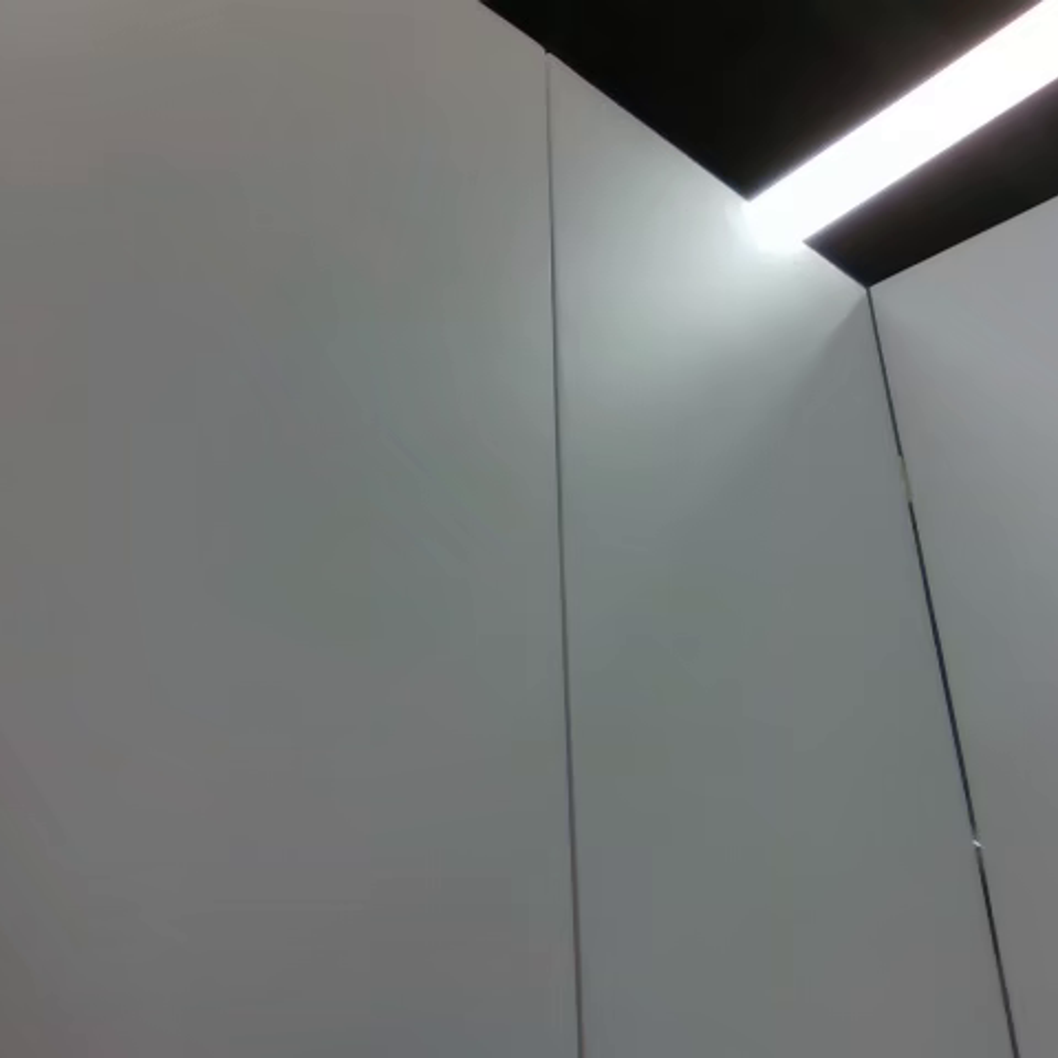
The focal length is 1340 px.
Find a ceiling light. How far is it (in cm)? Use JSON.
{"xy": [1023, 56], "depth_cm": 263.7}
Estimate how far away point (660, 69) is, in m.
2.887
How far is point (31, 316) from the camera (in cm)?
58.5
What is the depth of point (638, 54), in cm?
286.4
